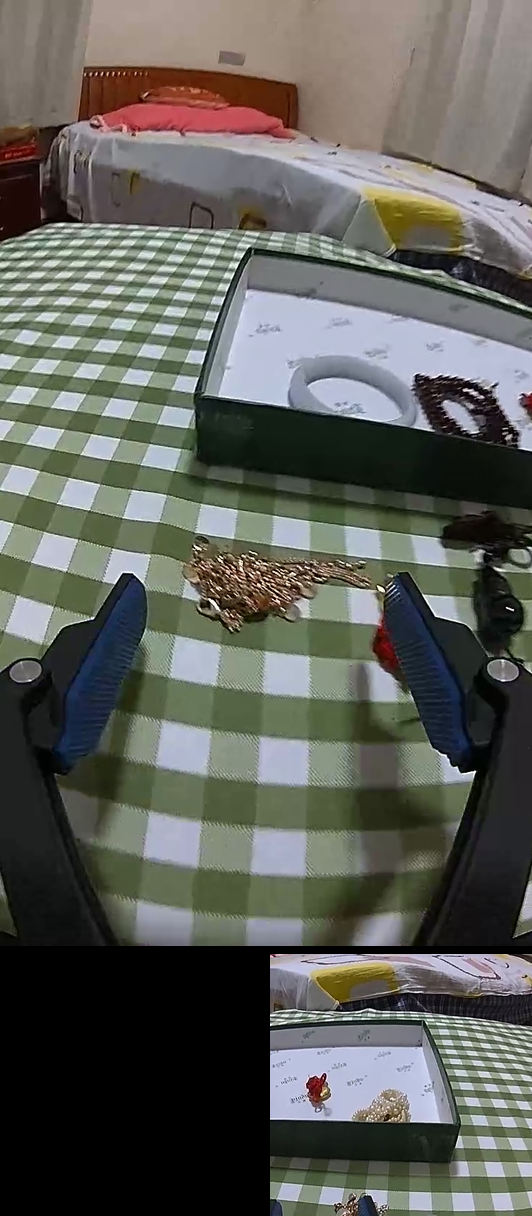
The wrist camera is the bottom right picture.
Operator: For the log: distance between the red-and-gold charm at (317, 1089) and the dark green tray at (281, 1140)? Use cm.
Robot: Going straight from the red-and-gold charm at (317, 1089) to the dark green tray at (281, 1140) covers 7.6cm.
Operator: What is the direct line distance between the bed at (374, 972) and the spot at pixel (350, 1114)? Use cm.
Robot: The direct distance between the bed at (374, 972) and the spot at pixel (350, 1114) works out to 50.4cm.
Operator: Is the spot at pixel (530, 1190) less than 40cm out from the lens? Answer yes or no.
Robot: Yes
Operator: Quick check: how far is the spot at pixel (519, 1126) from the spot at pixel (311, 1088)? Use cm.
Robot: distance from the spot at pixel (519, 1126) to the spot at pixel (311, 1088) is roughly 19.3cm
